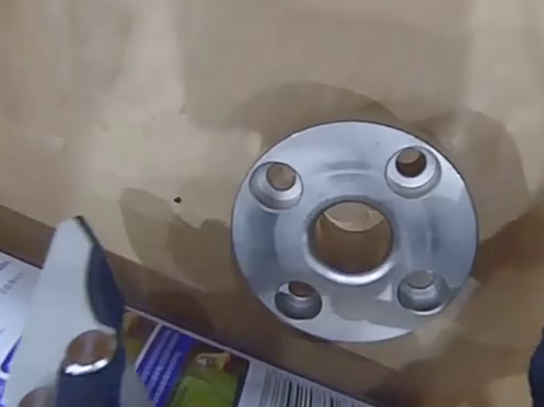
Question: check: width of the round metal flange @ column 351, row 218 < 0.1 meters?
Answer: Yes

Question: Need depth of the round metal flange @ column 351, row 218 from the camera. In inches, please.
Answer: 5.2

